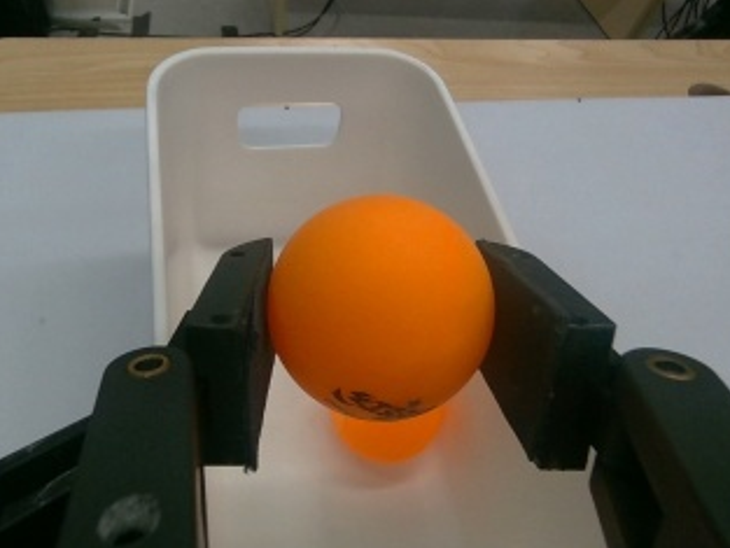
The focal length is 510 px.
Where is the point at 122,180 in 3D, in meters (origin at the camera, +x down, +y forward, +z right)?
(-0.049, 0.253, -0.126)

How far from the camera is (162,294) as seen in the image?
114 millimetres

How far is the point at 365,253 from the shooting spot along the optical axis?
0.071 meters

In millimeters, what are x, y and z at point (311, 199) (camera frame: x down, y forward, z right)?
(-34, 229, -25)

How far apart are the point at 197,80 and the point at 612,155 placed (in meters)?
0.267

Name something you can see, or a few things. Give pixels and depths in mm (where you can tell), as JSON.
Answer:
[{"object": "white bin", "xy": [178, 171]}, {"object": "orange ping-pong ball", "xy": [381, 308], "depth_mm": 69}]

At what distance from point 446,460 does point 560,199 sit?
0.588 feet

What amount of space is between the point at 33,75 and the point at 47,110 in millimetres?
37

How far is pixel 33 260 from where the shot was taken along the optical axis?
0.220 metres

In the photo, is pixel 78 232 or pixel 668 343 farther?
pixel 668 343

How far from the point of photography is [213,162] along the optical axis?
0.665 feet

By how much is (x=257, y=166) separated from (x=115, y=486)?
0.177 meters

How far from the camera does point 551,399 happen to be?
0.239 ft

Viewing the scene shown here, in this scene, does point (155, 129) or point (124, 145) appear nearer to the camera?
point (155, 129)

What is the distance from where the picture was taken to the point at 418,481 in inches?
7.63

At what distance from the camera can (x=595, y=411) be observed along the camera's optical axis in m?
0.074

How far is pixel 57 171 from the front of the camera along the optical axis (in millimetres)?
249
